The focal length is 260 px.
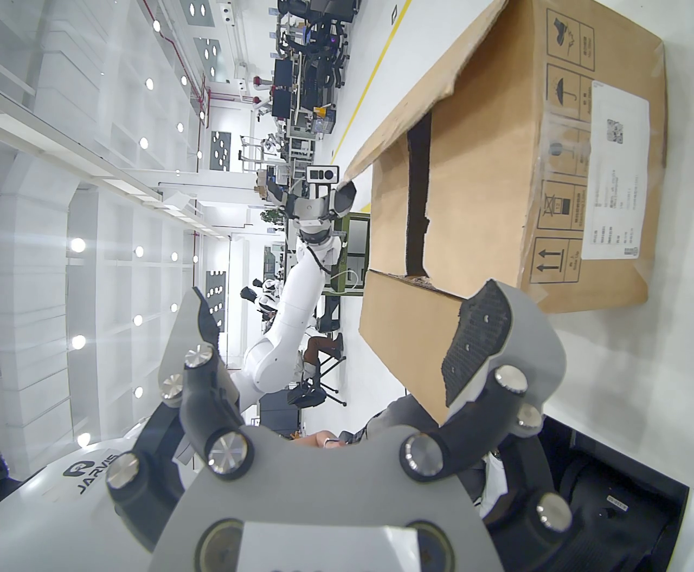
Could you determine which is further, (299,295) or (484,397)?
(299,295)

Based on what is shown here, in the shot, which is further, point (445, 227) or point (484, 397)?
point (445, 227)

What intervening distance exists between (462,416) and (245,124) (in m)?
7.528

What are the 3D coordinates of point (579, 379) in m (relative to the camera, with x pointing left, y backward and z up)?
(-0.271, -0.269, -0.113)

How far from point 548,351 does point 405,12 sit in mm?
2936

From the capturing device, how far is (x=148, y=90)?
14.784 ft

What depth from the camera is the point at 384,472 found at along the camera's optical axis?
5.3 centimetres

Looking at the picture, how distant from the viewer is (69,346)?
400.2 centimetres

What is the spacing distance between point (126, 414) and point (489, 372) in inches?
261.24

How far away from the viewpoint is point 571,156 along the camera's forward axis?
158mm

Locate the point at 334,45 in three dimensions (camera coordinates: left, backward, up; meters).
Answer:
(0.036, -3.458, 3.286)

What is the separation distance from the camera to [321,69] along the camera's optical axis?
3.706 m

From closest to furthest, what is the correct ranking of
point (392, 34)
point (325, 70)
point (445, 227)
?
point (445, 227)
point (392, 34)
point (325, 70)

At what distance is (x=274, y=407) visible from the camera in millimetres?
4045

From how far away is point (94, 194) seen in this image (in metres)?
4.138

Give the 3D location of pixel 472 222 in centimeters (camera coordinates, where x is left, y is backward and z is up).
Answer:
(-11.1, -21.0, 4.6)

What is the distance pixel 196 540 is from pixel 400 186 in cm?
36.5

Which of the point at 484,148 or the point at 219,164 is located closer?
the point at 484,148

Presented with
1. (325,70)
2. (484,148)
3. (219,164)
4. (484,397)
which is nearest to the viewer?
(484,397)

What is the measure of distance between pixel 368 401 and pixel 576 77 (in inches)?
109.08

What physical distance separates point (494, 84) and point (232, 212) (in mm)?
7332

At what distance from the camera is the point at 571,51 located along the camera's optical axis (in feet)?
0.477

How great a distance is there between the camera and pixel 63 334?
154.86 inches
